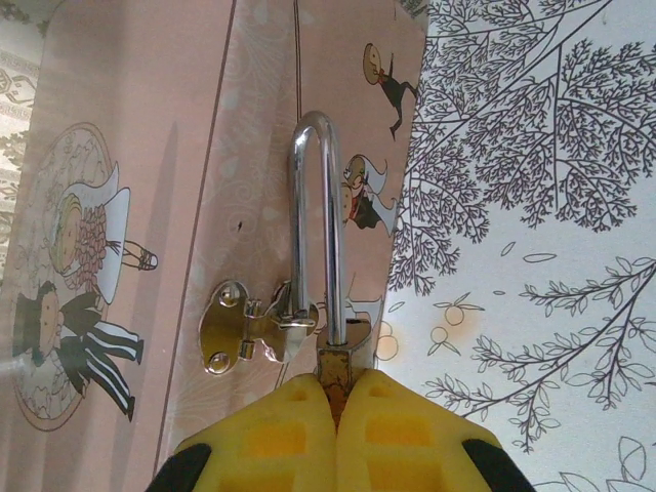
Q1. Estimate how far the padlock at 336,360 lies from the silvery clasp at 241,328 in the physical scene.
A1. Approximately 2.8 cm

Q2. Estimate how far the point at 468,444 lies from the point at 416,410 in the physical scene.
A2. Approximately 1.2 cm

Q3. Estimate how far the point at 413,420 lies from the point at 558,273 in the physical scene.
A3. Approximately 7.5 cm

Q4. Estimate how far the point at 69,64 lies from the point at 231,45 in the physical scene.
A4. Approximately 12.7 cm

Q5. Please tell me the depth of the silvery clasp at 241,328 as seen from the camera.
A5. Approximately 10.1 cm

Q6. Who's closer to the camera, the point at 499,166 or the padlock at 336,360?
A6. The padlock at 336,360

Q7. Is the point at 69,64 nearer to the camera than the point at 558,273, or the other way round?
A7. The point at 558,273

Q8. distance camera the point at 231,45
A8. Approximately 9.0 cm

